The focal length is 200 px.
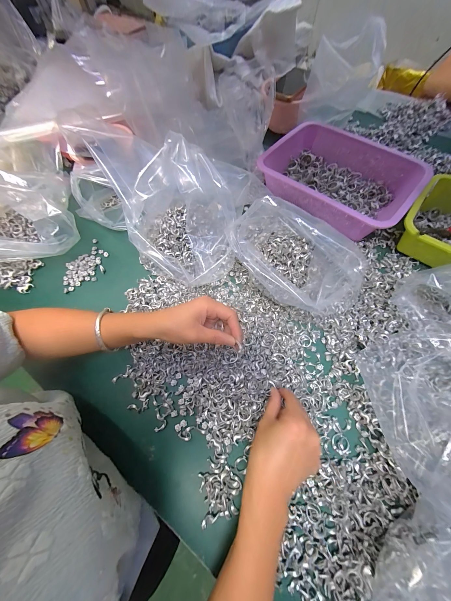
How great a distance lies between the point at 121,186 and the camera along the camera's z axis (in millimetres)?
426

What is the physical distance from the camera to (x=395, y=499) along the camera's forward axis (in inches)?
10.32

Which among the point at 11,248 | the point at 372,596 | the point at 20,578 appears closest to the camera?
the point at 20,578

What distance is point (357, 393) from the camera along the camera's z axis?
31.2 centimetres

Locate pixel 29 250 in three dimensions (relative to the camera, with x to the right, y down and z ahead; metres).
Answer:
(-0.349, -0.089, 0.365)

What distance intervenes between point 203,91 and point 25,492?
796 mm

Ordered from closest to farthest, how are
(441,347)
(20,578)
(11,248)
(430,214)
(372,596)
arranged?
(20,578) → (372,596) → (441,347) → (11,248) → (430,214)

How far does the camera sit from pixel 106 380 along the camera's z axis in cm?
33.6

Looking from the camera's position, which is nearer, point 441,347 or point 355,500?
point 355,500

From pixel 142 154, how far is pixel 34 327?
37.6 cm

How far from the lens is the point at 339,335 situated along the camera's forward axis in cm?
33.9

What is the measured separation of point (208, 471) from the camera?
281 mm

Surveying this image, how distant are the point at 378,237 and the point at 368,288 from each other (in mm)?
133

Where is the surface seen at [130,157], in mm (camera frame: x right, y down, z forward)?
(-194, -293, 419)

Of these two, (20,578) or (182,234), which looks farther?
(182,234)

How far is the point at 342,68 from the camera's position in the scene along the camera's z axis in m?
0.405

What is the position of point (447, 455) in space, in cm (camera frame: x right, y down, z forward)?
(27.0, 18.9, 24.9)

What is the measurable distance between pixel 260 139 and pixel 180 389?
51.9 centimetres

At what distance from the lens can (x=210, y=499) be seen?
0.872 ft

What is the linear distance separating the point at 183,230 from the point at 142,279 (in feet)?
0.419

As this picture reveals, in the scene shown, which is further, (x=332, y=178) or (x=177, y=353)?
(x=332, y=178)

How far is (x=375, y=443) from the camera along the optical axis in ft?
0.929

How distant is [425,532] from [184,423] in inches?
11.73
